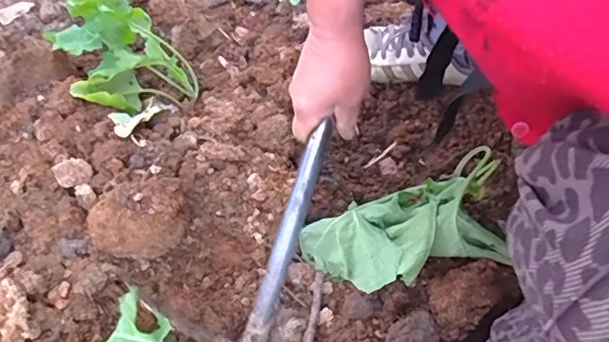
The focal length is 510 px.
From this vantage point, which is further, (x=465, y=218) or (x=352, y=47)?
(x=465, y=218)

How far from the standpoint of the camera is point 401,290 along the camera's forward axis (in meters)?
0.471

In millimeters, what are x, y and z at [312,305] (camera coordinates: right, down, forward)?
(8, 128, 484)

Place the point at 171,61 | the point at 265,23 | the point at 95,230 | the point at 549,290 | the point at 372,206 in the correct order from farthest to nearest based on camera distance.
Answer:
the point at 265,23, the point at 171,61, the point at 372,206, the point at 95,230, the point at 549,290

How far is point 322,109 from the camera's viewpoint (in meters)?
0.458

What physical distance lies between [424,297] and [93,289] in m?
0.303

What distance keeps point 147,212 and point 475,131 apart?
42.5 centimetres

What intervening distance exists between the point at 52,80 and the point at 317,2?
35.2cm

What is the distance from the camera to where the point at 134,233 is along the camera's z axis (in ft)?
1.546

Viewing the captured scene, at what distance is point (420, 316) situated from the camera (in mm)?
453

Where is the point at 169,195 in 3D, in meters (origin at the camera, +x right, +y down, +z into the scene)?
(-0.127, 0.023, 0.481)

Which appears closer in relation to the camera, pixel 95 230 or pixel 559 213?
pixel 559 213

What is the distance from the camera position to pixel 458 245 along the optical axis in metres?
0.482

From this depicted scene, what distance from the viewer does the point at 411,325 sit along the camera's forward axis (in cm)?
44.9

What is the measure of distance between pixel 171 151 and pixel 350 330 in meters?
0.251

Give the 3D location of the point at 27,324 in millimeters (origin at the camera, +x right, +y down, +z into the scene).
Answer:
(-226, 125, 415)

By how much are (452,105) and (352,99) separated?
275 mm

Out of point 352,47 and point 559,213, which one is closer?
point 559,213

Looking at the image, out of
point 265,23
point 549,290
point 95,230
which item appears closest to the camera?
point 549,290

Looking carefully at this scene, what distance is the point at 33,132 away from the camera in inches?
21.73

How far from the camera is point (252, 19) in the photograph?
808 mm

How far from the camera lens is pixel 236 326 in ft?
1.632

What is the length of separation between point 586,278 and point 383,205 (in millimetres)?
355
